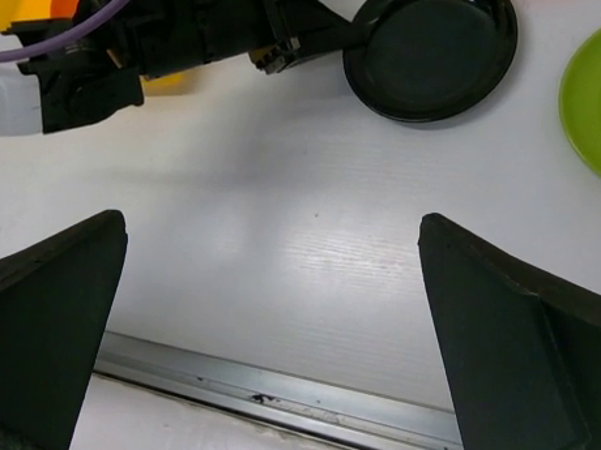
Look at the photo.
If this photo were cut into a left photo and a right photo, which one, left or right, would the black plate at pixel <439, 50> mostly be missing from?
left
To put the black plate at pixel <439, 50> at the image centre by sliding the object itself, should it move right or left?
left
